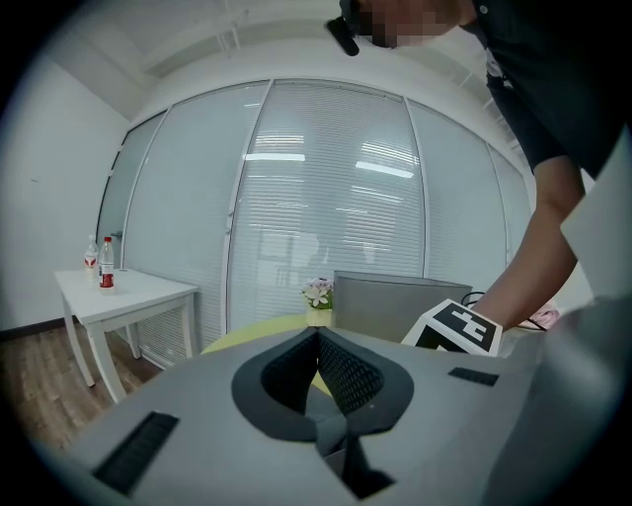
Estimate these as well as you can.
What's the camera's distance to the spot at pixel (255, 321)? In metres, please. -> The depth is 0.742 m.
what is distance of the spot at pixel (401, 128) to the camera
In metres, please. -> It's roughly 0.795 m from the lens.
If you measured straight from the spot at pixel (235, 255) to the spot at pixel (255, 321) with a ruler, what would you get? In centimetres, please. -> Roughly 37.6 cm in a straight line.
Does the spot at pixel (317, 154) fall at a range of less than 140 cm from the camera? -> yes
